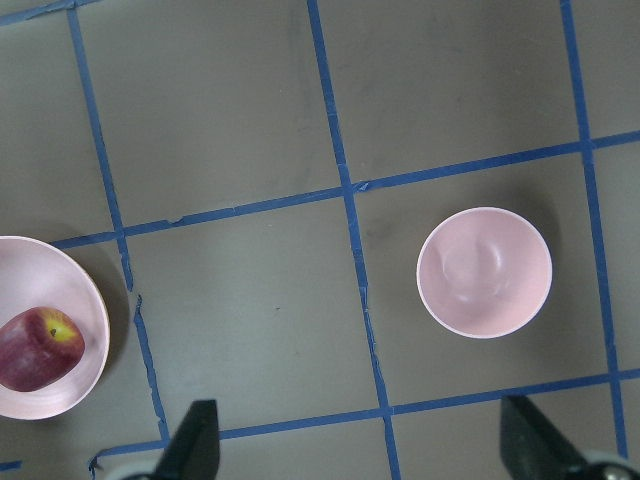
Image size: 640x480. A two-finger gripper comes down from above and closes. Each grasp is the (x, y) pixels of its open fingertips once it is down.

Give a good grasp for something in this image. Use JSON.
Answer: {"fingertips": [[472, 270], [517, 206]]}

